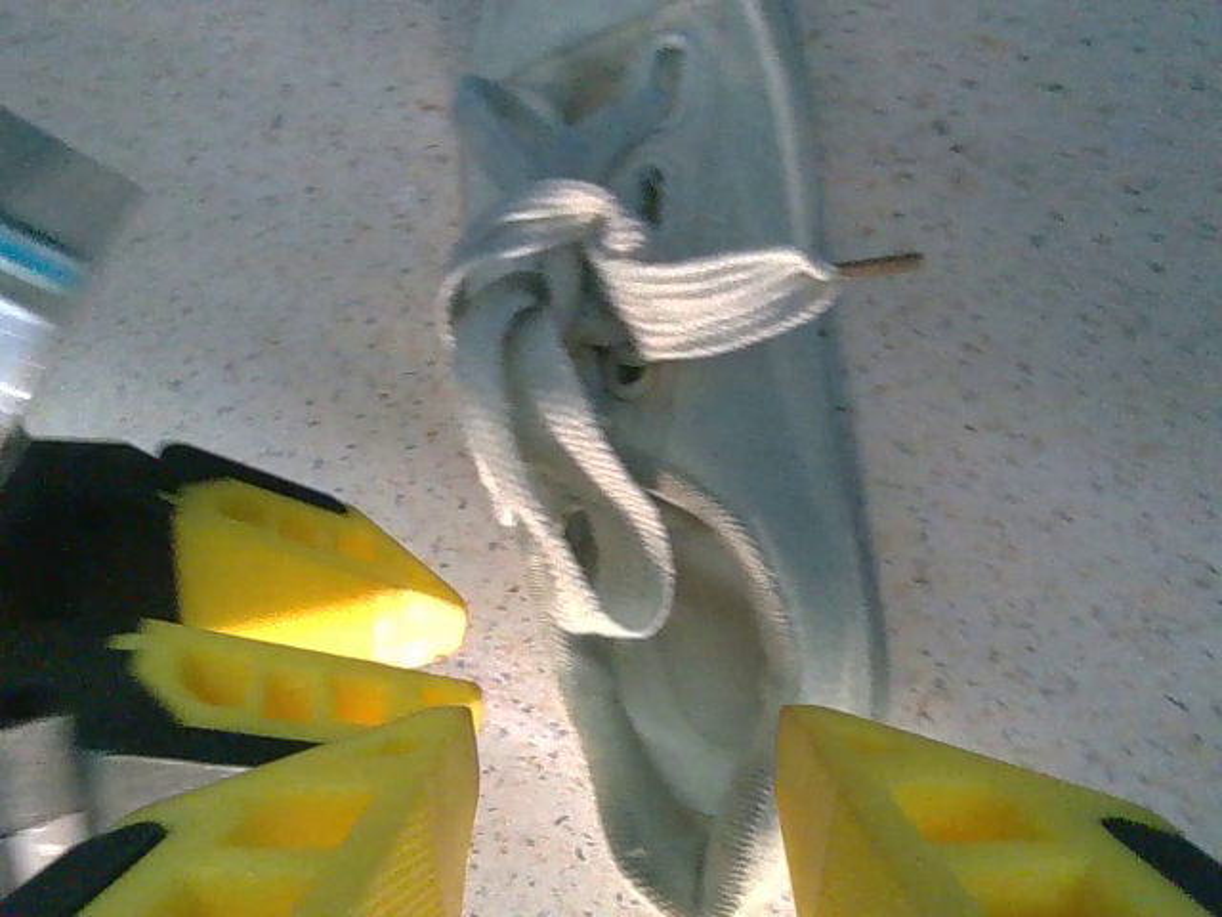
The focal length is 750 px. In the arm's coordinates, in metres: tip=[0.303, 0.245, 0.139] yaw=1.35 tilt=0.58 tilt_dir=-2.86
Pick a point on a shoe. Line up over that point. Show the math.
Shoe: at (638, 287)
Going straight down, the gripper lands at: (714, 649)
Offset right in the picture: about -0.008 m
Offset up in the picture: about 0.068 m
Picture right, in the arm's axes = (cos(yaw), sin(yaw)) = (cos(1.35), sin(1.35)) = (0.219, 0.976)
Picture up, in the arm's axes = (-sin(yaw), cos(yaw)) = (-0.976, 0.219)
Move = offset right * picture right + offset up * picture up = -0.008 * (0.219, 0.976) + 0.068 * (-0.976, 0.219) = (-0.068, 0.007) m
New position = tip + move = (0.303, 0.245) + (-0.068, 0.007) = (0.235, 0.252) m
Distance to move = sqrt((-0.068)^2 + 0.007^2) = 0.068 m
Lined up already (within 0.02 m)? 0.068 >= 0.02, so no
